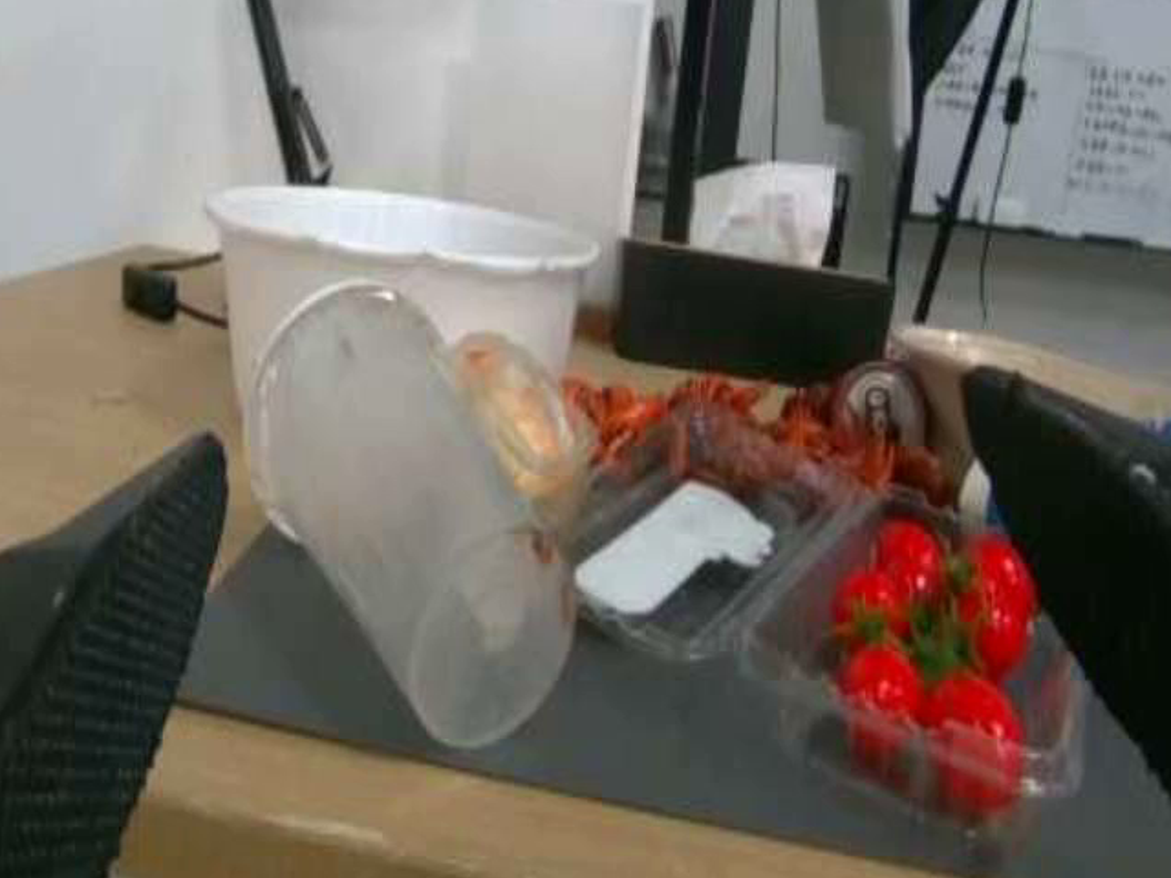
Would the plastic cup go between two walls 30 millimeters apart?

nope

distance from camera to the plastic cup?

278 millimeters

